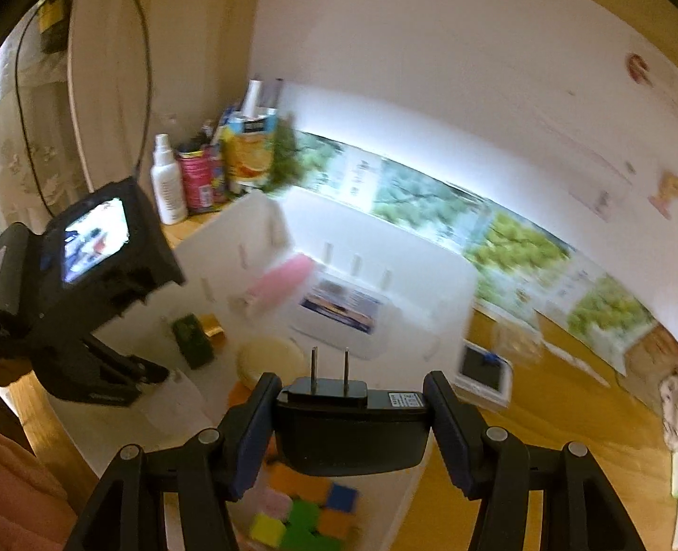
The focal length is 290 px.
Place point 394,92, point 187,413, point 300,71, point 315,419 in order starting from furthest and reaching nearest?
point 300,71
point 394,92
point 187,413
point 315,419

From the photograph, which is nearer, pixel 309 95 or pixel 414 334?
pixel 414 334

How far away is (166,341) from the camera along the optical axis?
0.235 metres

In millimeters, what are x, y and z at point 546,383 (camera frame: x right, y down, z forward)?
(252, 127, 270)

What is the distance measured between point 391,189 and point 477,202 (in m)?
0.126

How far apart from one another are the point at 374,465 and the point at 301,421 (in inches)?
1.22

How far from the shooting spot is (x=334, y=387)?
0.099 meters

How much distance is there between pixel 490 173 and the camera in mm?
324

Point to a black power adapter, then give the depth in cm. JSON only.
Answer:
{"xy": [350, 436], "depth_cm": 8.8}

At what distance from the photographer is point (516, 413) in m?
0.241

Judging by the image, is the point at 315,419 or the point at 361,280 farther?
the point at 361,280

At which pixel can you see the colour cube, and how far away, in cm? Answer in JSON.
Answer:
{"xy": [307, 516], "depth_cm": 12.6}

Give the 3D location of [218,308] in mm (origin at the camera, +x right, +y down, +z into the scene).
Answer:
(-126, 33, 285)

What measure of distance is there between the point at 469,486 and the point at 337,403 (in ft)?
0.172

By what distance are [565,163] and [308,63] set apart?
0.376 metres

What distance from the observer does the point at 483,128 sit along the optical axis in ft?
0.971

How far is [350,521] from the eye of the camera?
12.6 centimetres

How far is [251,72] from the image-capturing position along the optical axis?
38.9cm

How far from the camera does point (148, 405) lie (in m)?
0.198
